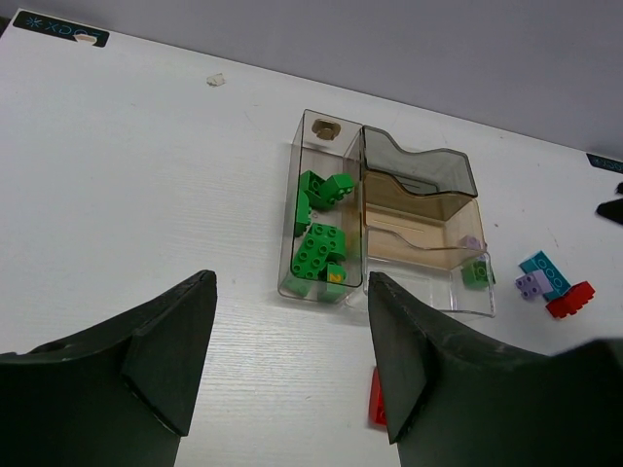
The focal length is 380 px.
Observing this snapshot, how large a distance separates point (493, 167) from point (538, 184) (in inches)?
3.65

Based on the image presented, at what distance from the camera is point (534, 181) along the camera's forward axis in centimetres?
65.6

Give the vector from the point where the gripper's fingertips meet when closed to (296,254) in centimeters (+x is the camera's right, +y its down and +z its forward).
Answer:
(-0.3, 0.2, 27.5)

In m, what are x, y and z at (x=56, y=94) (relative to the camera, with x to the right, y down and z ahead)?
(-0.305, -0.176, 0.467)

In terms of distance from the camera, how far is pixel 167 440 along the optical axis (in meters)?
0.099

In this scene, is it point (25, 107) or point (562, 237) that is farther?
point (562, 237)

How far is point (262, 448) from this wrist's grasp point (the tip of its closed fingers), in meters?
0.275

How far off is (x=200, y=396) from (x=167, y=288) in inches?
4.45

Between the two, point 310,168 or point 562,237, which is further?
point 562,237

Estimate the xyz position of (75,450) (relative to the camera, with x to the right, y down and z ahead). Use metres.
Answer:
(-0.039, 0.037, 0.065)

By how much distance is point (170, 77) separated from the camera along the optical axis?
1.741 ft

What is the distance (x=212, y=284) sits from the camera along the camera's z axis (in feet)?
0.478

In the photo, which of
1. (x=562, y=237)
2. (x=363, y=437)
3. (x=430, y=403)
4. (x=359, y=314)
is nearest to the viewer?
(x=430, y=403)

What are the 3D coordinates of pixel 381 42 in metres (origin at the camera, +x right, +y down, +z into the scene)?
(0.112, -0.285, 0.554)

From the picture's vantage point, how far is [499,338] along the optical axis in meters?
0.486

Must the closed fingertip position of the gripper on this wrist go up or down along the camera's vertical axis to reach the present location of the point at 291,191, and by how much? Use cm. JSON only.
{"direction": "up", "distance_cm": 7.2}

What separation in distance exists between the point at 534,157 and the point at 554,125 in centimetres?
6.9

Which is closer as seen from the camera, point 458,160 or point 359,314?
point 359,314

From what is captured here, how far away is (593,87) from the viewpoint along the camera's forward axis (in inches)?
24.21

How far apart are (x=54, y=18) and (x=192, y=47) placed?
7.26 inches

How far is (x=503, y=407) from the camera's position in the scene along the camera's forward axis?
0.052 metres

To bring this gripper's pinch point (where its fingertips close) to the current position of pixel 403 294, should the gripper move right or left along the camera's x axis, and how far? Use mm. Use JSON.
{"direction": "right", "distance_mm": 36}

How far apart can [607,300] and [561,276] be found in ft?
0.363

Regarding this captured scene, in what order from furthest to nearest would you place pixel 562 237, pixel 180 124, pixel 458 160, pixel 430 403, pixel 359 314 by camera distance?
pixel 562 237
pixel 458 160
pixel 180 124
pixel 359 314
pixel 430 403

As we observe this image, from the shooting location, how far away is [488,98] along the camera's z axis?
0.640 metres

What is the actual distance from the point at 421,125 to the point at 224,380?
502 millimetres

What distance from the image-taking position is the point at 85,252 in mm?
389
